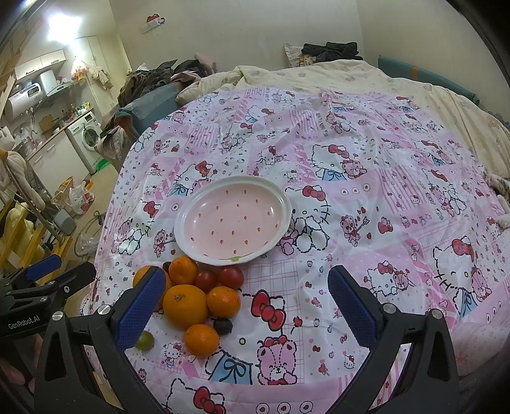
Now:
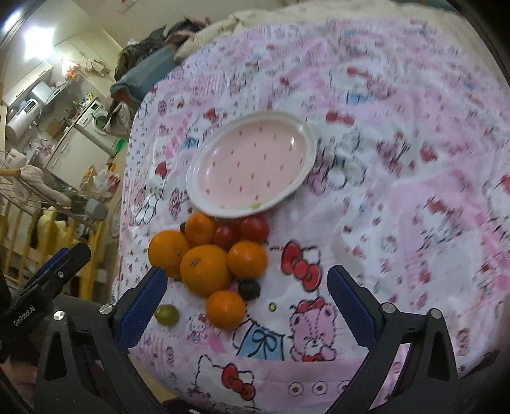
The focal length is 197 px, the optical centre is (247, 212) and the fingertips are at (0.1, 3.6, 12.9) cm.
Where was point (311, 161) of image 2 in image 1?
[285, 228]
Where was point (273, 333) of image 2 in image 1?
[243, 362]
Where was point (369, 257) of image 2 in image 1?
[324, 306]
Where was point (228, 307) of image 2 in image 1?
[205, 337]
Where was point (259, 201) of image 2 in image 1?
[237, 255]
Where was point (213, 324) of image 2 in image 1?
[189, 351]
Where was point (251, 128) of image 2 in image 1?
[237, 189]
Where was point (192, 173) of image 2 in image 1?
[180, 219]
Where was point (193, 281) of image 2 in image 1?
[176, 313]
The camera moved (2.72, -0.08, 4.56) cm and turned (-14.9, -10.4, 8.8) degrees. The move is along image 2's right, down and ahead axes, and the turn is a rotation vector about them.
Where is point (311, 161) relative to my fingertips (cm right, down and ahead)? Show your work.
Match in image 1: (285, 228)
Lens distortion: too large to triangulate
Depth by eye ≈ 21.9 cm
Right of the camera ≈ 7.6 cm
Down from the camera ≈ -6.0 cm
From the fingertips = (right, down, depth) − fingertips = (7.6, -6.0, 21.9) − (0.1, 3.6, 12.9) = (7.5, -9.6, 9.0) cm
Would the fingertips close on that exact spot? no
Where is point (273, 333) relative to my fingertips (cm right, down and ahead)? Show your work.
Match in image 1: (243, 362)
Lens distortion: too large to triangulate
Depth by eye ≈ 16.2 cm
Right of the camera ≈ 2.5 cm
Down from the camera ≈ 11.6 cm
From the fingertips = (right, down, depth) − fingertips = (2.5, 11.6, 16.2) − (0.1, 3.6, 12.9) = (2.4, 8.0, 3.3) cm
Would the fingertips close on that exact spot? no
